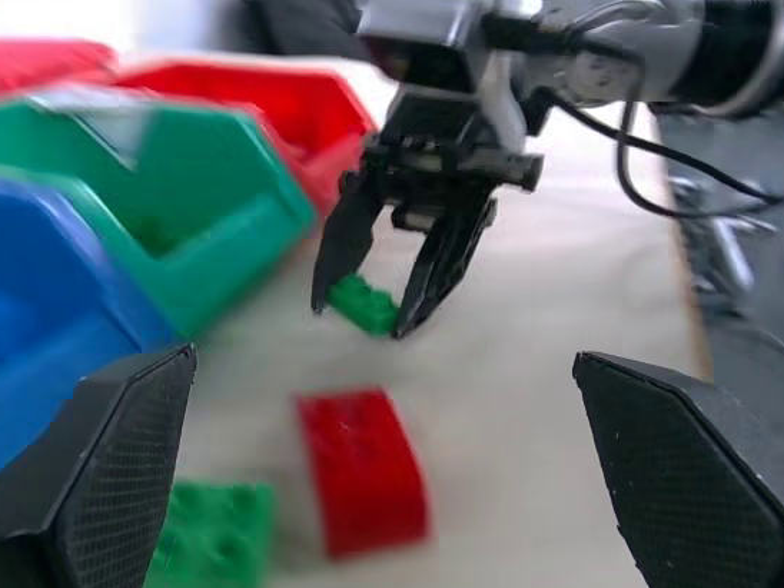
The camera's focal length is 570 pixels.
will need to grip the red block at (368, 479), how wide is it About 3.1 centimeters.
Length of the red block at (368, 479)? Approximately 5.1 centimeters.
